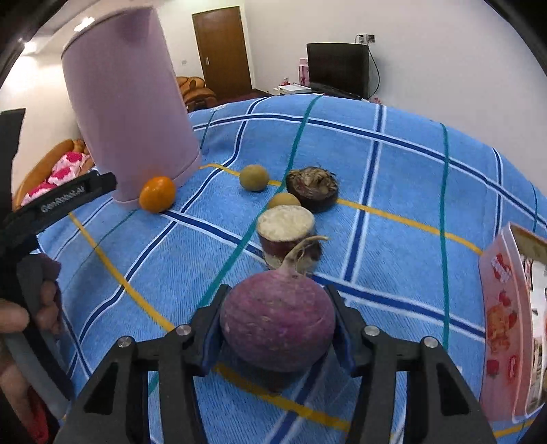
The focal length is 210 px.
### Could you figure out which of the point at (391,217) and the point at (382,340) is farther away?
the point at (391,217)

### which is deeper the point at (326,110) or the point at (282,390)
the point at (326,110)

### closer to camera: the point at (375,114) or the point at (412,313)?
the point at (412,313)

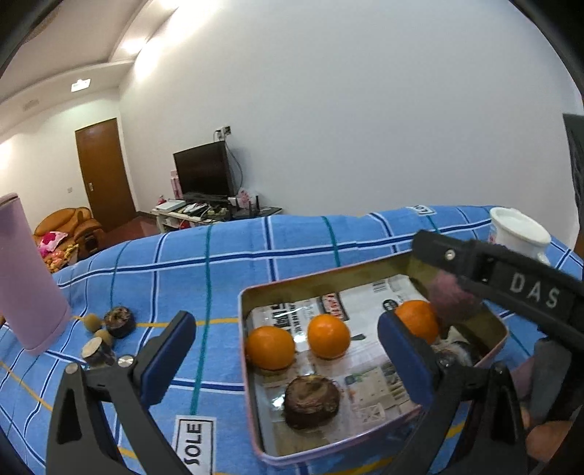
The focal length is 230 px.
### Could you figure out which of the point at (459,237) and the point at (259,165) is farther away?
the point at (259,165)

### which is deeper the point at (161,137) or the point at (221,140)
the point at (161,137)

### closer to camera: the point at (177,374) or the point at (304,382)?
the point at (304,382)

